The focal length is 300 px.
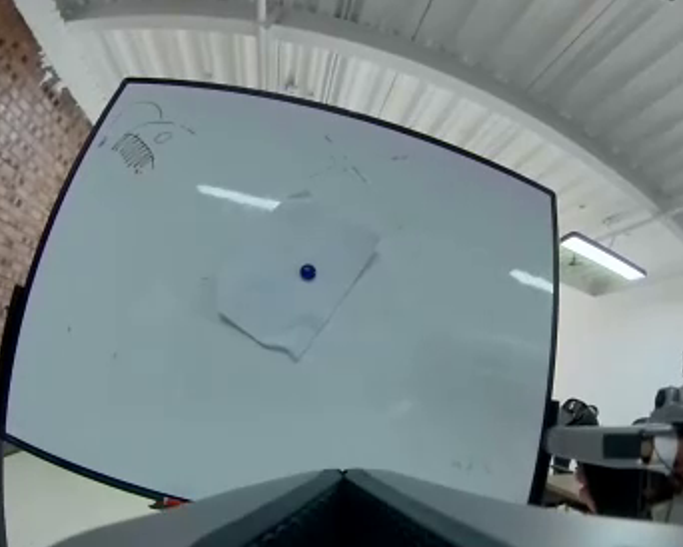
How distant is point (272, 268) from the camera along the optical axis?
1.798 ft

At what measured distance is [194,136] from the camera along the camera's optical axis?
59.9 centimetres

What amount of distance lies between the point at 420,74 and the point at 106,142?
1.474 meters

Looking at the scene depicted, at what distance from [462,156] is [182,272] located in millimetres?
682

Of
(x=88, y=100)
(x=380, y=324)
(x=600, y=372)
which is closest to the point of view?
(x=380, y=324)

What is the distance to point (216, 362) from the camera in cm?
48.2

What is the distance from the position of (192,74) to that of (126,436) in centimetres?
222.6

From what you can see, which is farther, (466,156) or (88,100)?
(88,100)

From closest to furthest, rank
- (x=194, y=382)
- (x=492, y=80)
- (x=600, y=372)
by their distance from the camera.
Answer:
(x=194, y=382) → (x=492, y=80) → (x=600, y=372)

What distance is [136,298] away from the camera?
488 millimetres

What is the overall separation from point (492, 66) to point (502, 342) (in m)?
1.570

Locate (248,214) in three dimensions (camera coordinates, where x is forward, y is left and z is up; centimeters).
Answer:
(57.0, 17.9, 11.7)

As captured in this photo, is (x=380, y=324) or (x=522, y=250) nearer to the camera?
(x=380, y=324)

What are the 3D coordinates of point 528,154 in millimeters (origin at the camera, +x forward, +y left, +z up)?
(1893, -1295, 852)

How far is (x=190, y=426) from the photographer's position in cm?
44.2

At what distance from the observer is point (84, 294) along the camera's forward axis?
470mm

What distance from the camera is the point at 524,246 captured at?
2.204 feet

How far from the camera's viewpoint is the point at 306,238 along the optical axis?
22.69 inches

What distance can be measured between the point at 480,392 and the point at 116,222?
0.812 m

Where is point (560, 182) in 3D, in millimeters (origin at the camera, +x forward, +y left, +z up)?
(2034, -1671, 732)

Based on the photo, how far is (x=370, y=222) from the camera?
610mm

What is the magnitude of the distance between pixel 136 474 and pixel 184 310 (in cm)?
31.6

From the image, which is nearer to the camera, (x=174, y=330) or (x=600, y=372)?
(x=174, y=330)
